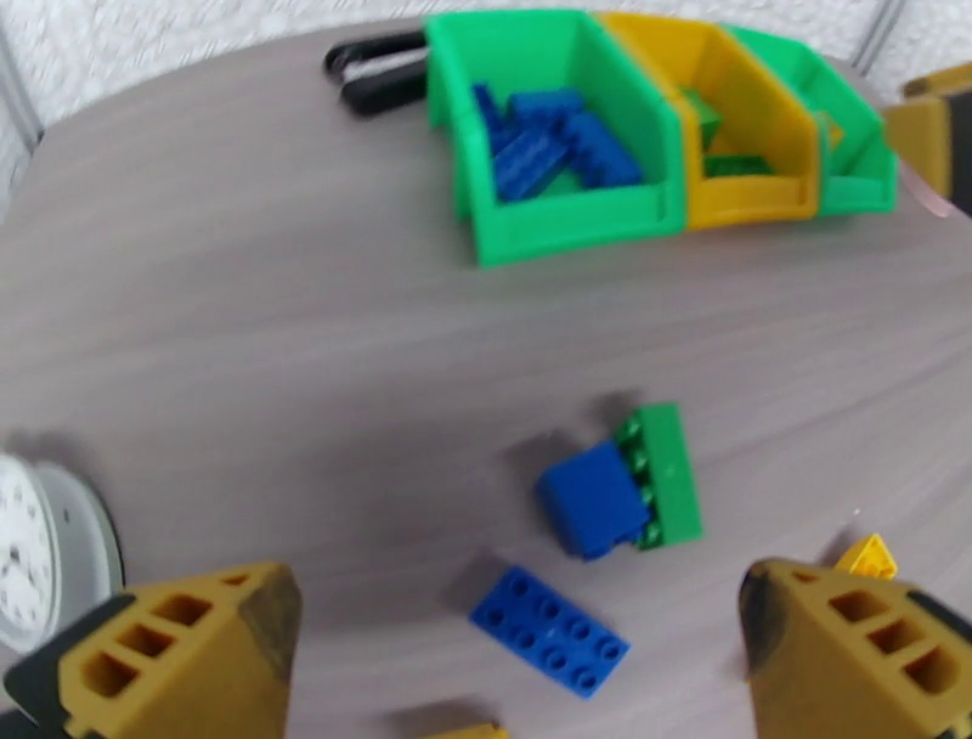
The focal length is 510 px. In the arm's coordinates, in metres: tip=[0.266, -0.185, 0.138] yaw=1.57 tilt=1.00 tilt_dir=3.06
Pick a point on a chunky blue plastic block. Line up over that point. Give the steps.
Chunky blue plastic block: pixel (592, 500)
Spot straight below the gripper: (480, 607)
Error right in the image: about 0.043 m
Error up in the image: about 0.044 m
Image right, in the arm's axes = (cos(yaw), sin(yaw)) = (cos(1.57), sin(1.57)) = (0.001, 1.000)
Image up, in the arm's axes = (-sin(yaw), cos(yaw)) = (-1.000, 0.001)
Move = error right * image right + error up * image up = 0.043 * (0.001, 1.000) + 0.044 * (-1.000, 0.001) = (-0.044, 0.043) m
Target = tip + move = (0.266, -0.185) + (-0.044, 0.043) = (0.222, -0.142) m
Length of the move = sqrt((-0.044)^2 + 0.043^2) = 0.062 m
Already lined up (within 0.02 m)? 0.062 >= 0.02, so no
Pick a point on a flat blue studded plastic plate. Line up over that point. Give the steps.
Flat blue studded plastic plate: pixel (548, 632)
Spot straight below the gripper: (480, 607)
Error right in the image: about 0.027 m
Error up in the image: about -0.011 m
Image right, in the arm's axes = (cos(yaw), sin(yaw)) = (cos(1.57), sin(1.57)) = (0.001, 1.000)
Image up, in the arm's axes = (-sin(yaw), cos(yaw)) = (-1.000, 0.001)
Move = error right * image right + error up * image up = 0.027 * (0.001, 1.000) + (-0.011) * (-1.000, 0.001) = (0.011, 0.027) m
Target = tip + move = (0.266, -0.185) + (0.011, 0.027) = (0.277, -0.158) m
Length of the move = sqrt(0.011^2 + 0.027^2) = 0.029 m
Already lined up (within 0.02 m)? 0.029 >= 0.02, so no
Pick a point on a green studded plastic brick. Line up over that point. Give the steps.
Green studded plastic brick: pixel (666, 472)
Spot straight below the gripper: (480, 607)
Error right in the image: about 0.077 m
Error up in the image: about 0.056 m
Image right, in the arm's axes = (cos(yaw), sin(yaw)) = (cos(1.57), sin(1.57)) = (0.001, 1.000)
Image up, in the arm's axes = (-sin(yaw), cos(yaw)) = (-1.000, 0.001)
Move = error right * image right + error up * image up = 0.077 * (0.001, 1.000) + 0.056 * (-1.000, 0.001) = (-0.056, 0.077) m
Target = tip + move = (0.266, -0.185) + (-0.056, 0.077) = (0.210, -0.108) m
Length of the move = sqrt((-0.056)^2 + 0.077^2) = 0.095 m
Already lined up (within 0.02 m)? 0.095 >= 0.02, so no
